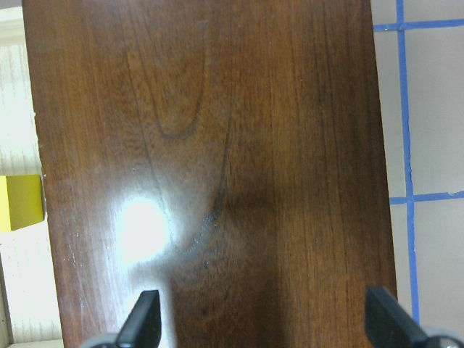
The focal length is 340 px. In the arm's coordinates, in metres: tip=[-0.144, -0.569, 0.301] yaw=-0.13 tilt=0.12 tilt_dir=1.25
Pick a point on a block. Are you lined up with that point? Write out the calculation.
Block: at (22, 206)
Spot straight below the gripper: (247, 249)
Gap right in the image ≈ -0.207 m
Gap up in the image ≈ 0.033 m
Image right, in the arm's axes = (cos(yaw), sin(yaw)) = (cos(-0.13), sin(-0.13)) = (0.992, -0.130)
Image up, in the arm's axes = (-sin(yaw), cos(yaw)) = (0.130, 0.992)
Move = gap right * image right + gap up * image up = -0.207 * (0.992, -0.130) + 0.033 * (0.130, 0.992) = (-0.201, 0.060) m
New position = tip + move = (-0.144, -0.569) + (-0.201, 0.060) = (-0.345, -0.509) m
Length of the move = sqrt((-0.201)^2 + 0.060^2) = 0.210 m
Lined up (within 0.02 m)? 0.210 >= 0.02, so no
